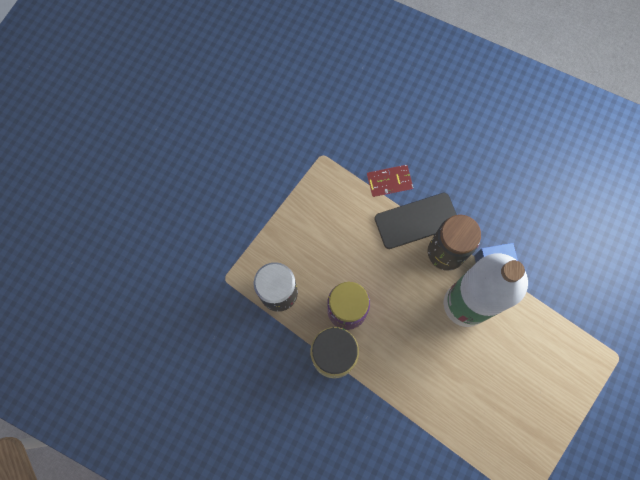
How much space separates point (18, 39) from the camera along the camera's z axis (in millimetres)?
1333

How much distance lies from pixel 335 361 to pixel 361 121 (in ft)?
1.704

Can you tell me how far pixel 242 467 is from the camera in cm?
109.7

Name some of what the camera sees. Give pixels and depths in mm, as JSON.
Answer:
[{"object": "jar", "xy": [334, 352], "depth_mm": 1034}, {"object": "bottle", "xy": [486, 290], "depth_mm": 918}]

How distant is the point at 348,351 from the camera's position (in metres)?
1.034

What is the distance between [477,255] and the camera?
1.168 metres

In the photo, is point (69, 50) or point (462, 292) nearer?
point (462, 292)

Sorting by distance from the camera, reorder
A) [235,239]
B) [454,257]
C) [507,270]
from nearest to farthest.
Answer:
1. [507,270]
2. [454,257]
3. [235,239]

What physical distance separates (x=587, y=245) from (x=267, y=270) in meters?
0.635

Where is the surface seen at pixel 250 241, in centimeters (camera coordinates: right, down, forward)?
(-13.9, 0.3, 120.6)

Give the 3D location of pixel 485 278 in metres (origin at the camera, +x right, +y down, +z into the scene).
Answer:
(0.251, 0.058, 0.916)

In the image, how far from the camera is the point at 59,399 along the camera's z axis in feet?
3.713

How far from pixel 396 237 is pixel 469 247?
18.1 centimetres

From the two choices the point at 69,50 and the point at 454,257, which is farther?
the point at 69,50

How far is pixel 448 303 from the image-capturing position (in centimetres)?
112.3

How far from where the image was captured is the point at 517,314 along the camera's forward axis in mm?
1161

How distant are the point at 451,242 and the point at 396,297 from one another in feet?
0.587

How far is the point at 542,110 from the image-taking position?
50.10 inches
